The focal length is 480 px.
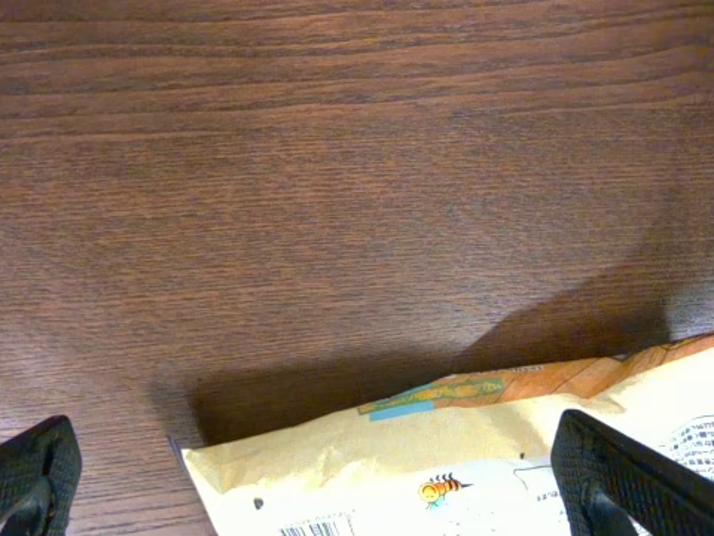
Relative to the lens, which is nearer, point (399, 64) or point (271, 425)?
point (399, 64)

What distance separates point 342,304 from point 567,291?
82mm

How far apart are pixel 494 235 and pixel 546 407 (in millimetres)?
61

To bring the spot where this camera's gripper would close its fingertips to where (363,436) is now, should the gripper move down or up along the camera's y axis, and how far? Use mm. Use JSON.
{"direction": "down", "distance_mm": 24}

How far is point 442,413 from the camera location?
0.170m

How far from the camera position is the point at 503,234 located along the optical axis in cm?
17.1

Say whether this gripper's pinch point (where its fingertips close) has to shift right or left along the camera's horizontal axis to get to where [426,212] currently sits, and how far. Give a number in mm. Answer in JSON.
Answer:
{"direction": "right", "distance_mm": 31}

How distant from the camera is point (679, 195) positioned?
175mm

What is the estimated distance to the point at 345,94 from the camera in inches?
5.86

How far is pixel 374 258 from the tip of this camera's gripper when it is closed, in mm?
82

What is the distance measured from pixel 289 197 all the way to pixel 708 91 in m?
0.141

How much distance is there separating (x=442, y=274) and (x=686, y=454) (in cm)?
9.9

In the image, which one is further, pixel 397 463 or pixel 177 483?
pixel 177 483

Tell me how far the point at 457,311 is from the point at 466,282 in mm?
12

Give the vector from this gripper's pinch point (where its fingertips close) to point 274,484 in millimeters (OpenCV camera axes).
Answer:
(-19, 37, 62)

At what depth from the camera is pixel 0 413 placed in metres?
0.166

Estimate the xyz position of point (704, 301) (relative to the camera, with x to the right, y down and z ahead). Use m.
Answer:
(0.130, 0.013, 0.190)

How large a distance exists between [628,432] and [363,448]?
0.290 ft

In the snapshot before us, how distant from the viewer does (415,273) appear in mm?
171

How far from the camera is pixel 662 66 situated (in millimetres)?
160

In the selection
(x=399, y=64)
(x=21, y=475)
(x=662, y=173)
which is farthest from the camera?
(x=662, y=173)

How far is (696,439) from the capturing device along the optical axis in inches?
6.51

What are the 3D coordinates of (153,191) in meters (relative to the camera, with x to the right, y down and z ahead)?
(-0.065, -0.024, 0.150)

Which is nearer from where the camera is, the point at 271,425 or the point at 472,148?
the point at 472,148

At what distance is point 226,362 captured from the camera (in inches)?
6.75

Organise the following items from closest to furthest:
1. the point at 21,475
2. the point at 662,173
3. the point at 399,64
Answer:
the point at 21,475, the point at 399,64, the point at 662,173

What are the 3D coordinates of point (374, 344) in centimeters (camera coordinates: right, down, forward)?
(0.6, 2.8, 17.7)
